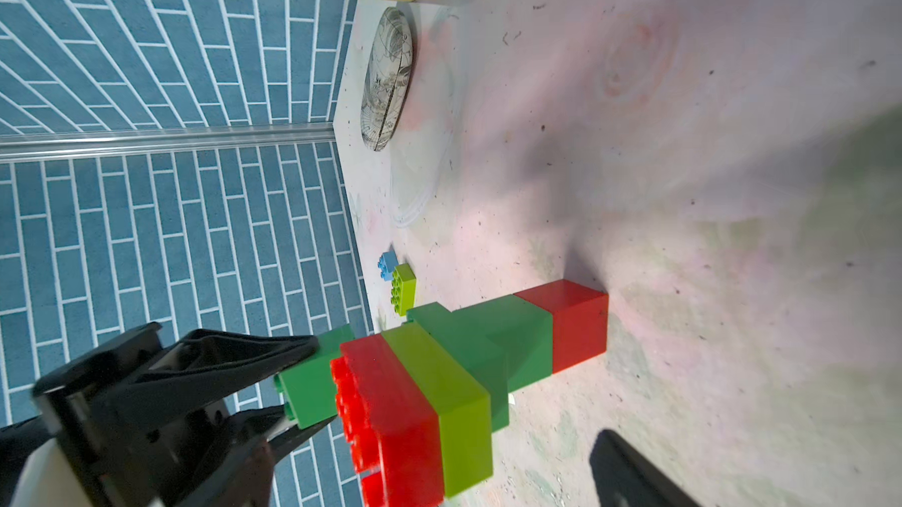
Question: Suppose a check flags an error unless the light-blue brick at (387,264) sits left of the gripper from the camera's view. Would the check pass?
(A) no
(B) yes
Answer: (B)

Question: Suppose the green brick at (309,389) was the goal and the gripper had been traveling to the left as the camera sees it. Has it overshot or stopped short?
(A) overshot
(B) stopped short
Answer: (B)

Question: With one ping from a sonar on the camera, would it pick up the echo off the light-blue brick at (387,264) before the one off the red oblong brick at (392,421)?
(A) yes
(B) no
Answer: (B)

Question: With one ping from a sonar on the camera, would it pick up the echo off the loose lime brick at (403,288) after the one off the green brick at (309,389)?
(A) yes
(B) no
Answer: (A)

